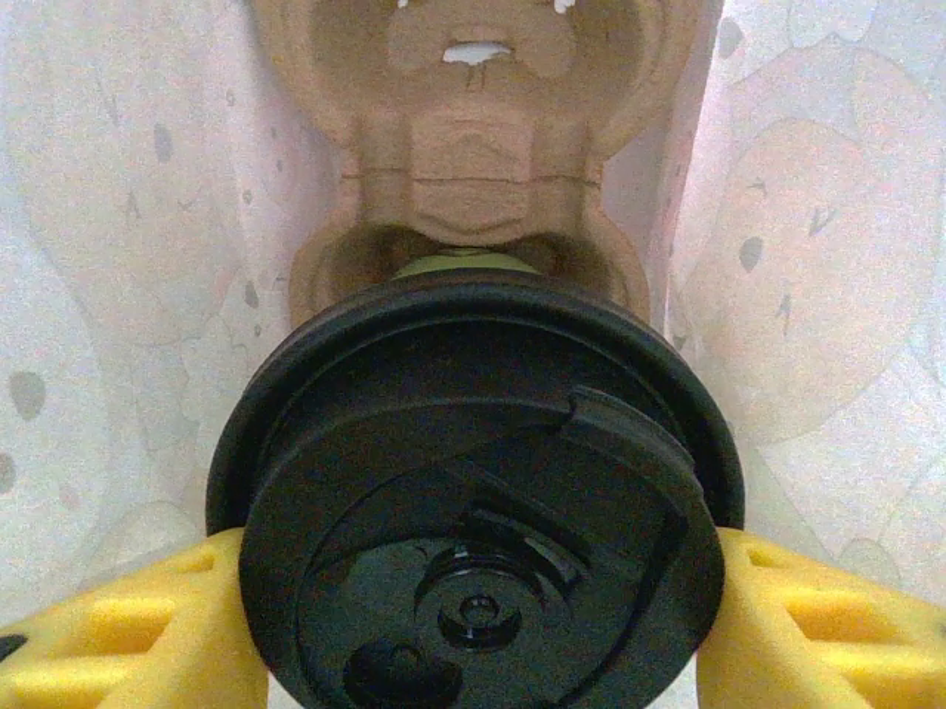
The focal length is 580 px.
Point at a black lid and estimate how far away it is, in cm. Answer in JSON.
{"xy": [478, 473], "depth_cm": 7.3}
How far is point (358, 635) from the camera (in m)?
0.082
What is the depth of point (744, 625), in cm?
7.2
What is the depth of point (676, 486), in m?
0.074
